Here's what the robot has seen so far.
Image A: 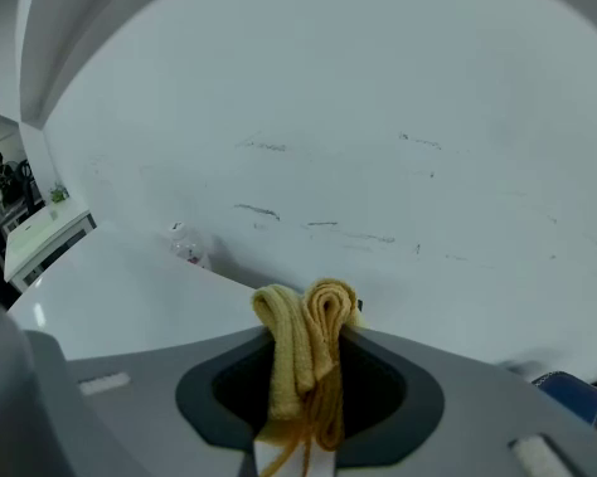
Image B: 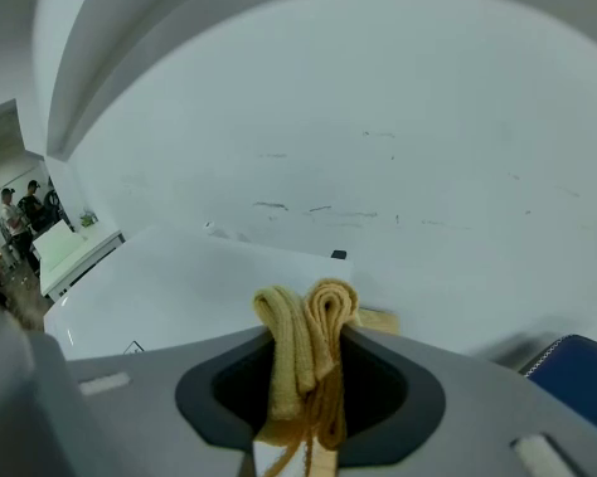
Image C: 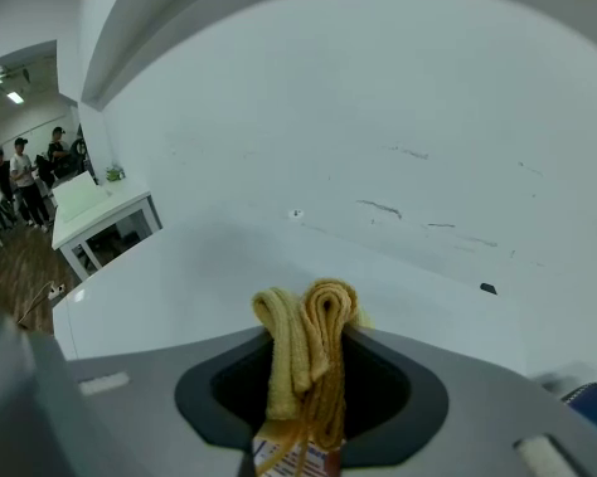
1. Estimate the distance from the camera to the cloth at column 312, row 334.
3.4 inches
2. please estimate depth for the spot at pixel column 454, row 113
6.8 inches
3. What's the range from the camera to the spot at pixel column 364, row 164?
11.0 inches
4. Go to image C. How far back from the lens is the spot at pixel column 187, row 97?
16.5 inches
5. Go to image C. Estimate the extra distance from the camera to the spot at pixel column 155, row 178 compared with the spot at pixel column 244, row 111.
18.0 inches
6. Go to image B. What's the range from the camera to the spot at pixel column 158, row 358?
2.2 inches
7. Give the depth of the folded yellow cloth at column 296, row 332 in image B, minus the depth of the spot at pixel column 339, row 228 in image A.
-6.5 inches
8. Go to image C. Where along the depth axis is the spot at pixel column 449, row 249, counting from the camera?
10.4 inches
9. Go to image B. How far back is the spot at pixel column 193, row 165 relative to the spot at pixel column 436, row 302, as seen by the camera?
2.5 inches
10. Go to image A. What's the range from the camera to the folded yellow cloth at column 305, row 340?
3.3 inches
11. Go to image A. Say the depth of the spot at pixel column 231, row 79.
7.3 inches
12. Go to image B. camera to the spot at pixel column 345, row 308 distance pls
3.8 inches
